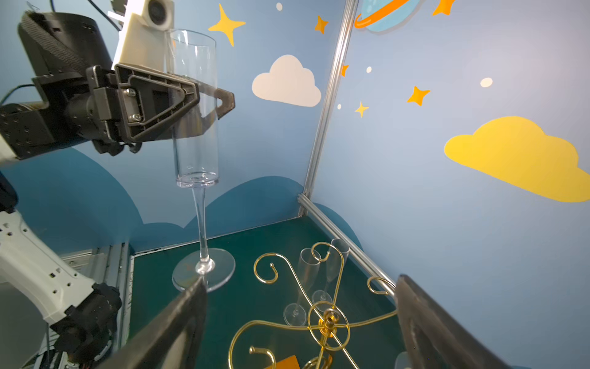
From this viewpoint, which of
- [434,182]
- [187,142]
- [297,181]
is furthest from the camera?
[297,181]

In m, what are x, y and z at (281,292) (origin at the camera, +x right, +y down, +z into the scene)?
(-0.047, 0.369, 0.656)

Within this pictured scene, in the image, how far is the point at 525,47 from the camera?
0.437 meters

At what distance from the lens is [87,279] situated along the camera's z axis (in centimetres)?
39.9

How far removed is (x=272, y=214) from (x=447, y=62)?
843 mm

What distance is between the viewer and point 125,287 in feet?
1.887

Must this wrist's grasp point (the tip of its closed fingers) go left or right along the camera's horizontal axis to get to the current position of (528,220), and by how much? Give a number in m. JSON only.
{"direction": "right", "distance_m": 0.502}

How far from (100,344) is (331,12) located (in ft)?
3.578

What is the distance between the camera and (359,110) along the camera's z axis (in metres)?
0.798

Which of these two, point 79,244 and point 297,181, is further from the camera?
point 297,181

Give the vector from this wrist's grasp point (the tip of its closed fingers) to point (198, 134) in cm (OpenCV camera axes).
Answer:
(-9.8, -8.3, 11.2)

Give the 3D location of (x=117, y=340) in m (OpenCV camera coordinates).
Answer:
(-0.403, 0.362, 0.466)

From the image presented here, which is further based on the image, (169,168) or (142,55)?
(169,168)

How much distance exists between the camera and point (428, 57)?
59.2 cm

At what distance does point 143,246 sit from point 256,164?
1.602 feet

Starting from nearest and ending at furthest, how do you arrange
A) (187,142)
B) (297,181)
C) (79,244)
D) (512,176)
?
1. (187,142)
2. (512,176)
3. (79,244)
4. (297,181)

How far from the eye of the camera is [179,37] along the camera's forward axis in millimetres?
193

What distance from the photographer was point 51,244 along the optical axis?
601 mm

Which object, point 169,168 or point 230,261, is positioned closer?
point 230,261

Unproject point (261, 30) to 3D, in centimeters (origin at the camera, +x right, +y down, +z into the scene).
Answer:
(-11.7, -42.0, 67.6)

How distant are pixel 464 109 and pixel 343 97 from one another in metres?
0.434

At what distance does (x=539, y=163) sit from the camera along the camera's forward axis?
1.411 ft

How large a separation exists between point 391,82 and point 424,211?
0.400 m

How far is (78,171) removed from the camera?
1.862 ft

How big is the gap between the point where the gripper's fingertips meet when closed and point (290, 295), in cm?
64.7

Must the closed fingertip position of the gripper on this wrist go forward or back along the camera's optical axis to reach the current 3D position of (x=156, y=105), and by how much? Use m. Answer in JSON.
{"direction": "forward", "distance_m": 0.105}

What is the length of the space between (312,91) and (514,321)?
2.827 feet
